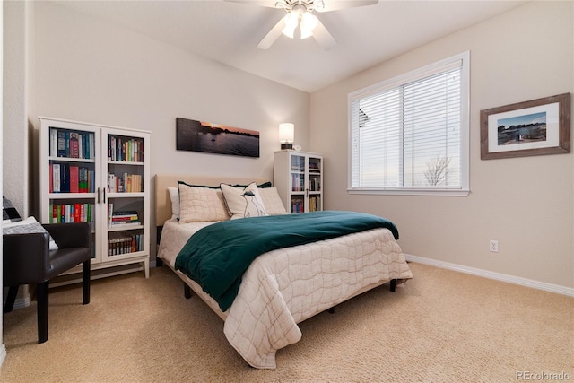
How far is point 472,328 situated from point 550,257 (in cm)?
133

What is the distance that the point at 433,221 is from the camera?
301cm

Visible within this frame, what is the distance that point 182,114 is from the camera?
313cm

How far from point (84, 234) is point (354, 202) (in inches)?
126

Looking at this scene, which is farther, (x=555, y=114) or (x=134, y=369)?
(x=555, y=114)

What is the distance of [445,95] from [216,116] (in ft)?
9.25

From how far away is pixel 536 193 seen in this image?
91.4 inches

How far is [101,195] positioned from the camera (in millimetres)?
2320

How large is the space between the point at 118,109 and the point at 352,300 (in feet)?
9.78

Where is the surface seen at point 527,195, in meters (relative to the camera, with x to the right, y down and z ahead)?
(2.25, 0.03, 2.37)

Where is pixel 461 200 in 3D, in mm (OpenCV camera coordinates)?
(1916, 99, 2785)

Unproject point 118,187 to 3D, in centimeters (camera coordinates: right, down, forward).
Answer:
(-163, -3, 245)

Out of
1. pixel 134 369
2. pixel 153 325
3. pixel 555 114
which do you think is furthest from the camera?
pixel 555 114

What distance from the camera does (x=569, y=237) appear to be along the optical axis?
2176 mm

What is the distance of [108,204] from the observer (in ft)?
7.83

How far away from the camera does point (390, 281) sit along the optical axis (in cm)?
223

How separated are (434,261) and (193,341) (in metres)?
2.74

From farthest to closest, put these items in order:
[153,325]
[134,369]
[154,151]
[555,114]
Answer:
[154,151] → [555,114] → [153,325] → [134,369]

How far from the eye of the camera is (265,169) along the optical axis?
3949 millimetres

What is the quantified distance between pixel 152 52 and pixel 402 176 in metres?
3.38

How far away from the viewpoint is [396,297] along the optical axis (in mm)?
2123

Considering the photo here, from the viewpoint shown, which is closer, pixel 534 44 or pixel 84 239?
pixel 84 239

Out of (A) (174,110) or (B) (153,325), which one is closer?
(B) (153,325)
